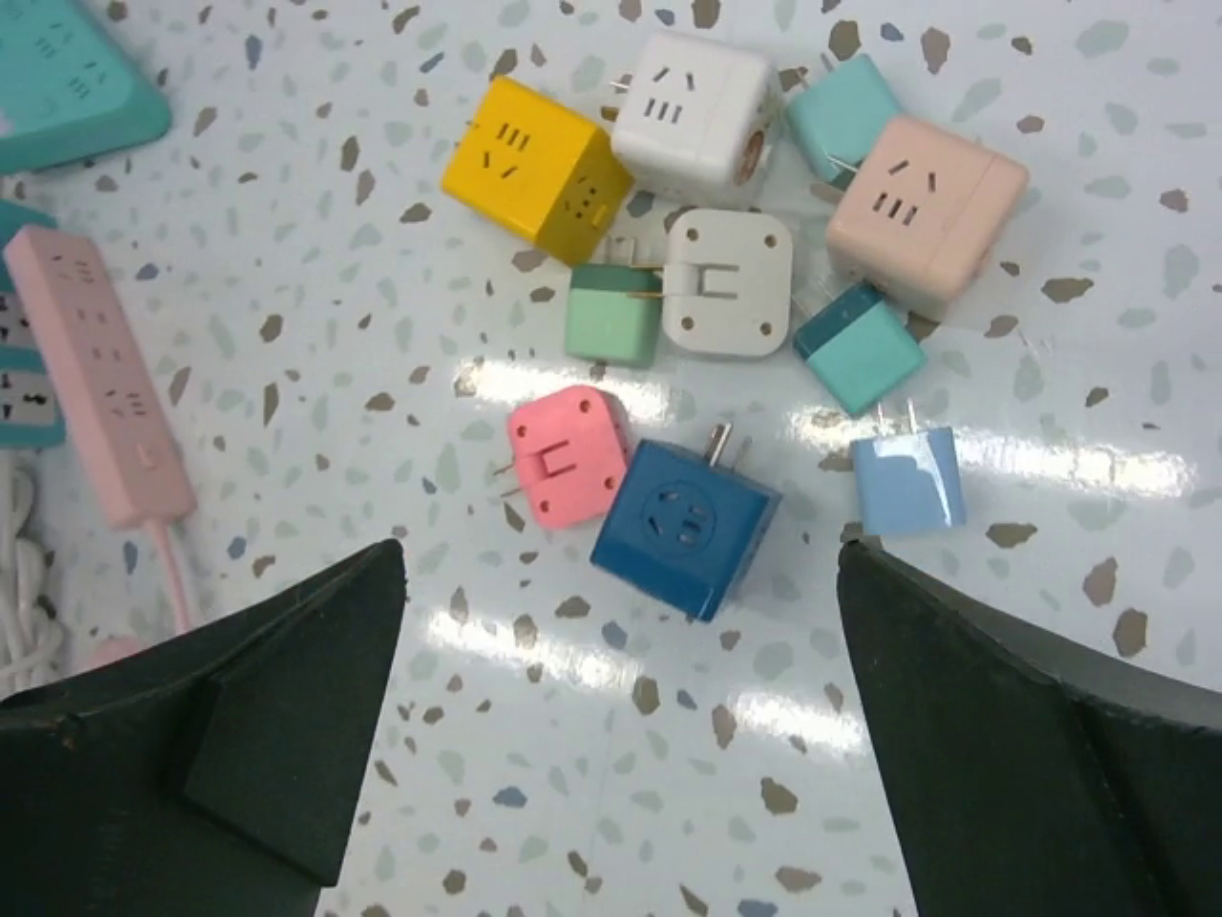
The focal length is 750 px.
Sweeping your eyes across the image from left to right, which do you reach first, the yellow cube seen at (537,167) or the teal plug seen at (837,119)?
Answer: The yellow cube
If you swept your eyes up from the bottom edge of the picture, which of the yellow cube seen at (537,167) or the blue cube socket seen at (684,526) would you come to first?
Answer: The blue cube socket
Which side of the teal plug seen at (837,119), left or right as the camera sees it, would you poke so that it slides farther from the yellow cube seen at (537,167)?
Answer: Left
